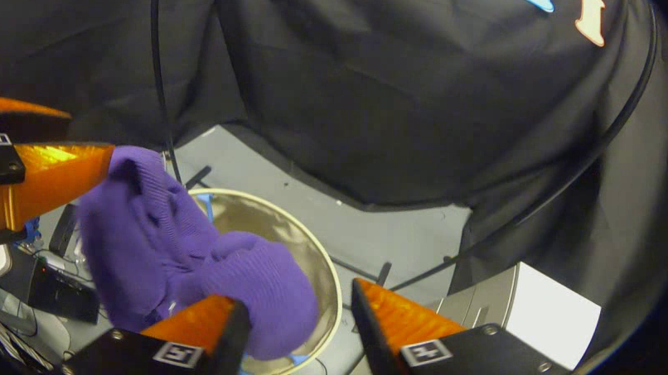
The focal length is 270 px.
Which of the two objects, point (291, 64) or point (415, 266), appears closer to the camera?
point (291, 64)

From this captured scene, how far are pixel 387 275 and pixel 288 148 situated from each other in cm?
71.2

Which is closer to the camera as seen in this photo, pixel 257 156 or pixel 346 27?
pixel 346 27

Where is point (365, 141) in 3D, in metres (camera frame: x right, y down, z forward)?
(0.125, -0.196, 1.002)

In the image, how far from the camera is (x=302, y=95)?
0.91 m

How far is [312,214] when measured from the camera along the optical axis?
109.4 cm

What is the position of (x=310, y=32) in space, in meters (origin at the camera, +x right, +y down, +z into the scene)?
(-0.064, -0.575, 0.735)

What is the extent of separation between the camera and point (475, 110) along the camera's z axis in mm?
798

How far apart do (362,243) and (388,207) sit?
242 millimetres

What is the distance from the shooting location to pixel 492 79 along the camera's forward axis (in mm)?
702

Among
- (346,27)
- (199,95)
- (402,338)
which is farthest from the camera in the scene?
(199,95)

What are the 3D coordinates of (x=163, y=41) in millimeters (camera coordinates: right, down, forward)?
(-610, -595, 679)

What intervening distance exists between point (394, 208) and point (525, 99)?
76.4 cm

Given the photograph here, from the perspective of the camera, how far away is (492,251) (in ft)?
3.29

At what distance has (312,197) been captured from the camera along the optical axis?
3.774 ft

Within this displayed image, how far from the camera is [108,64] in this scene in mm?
561

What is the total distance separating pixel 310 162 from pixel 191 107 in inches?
23.82

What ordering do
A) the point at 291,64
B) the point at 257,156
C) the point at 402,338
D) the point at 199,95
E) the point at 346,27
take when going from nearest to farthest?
1. the point at 402,338
2. the point at 346,27
3. the point at 291,64
4. the point at 199,95
5. the point at 257,156

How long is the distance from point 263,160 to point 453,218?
98.6 cm

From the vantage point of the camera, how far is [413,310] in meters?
0.11

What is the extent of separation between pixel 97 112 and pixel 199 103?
0.46 meters

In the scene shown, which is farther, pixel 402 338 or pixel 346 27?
pixel 346 27

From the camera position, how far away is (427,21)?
2.097ft
